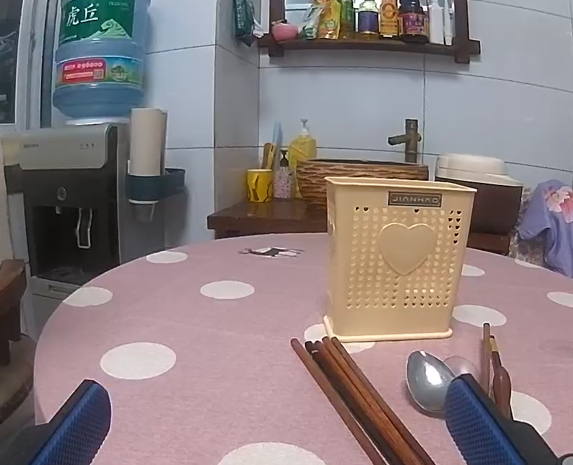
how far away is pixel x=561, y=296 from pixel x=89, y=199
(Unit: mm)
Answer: Measured point to point, pixel x=89, y=199 and pixel x=561, y=296 are 1002 mm apart.
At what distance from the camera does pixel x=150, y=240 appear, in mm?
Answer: In this image, the depth of pixel x=150, y=240 is roughly 1135 mm.
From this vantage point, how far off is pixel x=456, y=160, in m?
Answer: From the lens, pixel x=456, y=160 is about 0.939 m away.
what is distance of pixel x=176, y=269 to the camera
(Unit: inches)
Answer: The depth of pixel x=176, y=269 is 24.5 in.
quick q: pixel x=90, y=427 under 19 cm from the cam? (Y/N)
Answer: Y
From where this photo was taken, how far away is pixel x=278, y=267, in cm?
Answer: In camera coordinates, pixel x=278, y=267 has a depth of 64.3 cm.
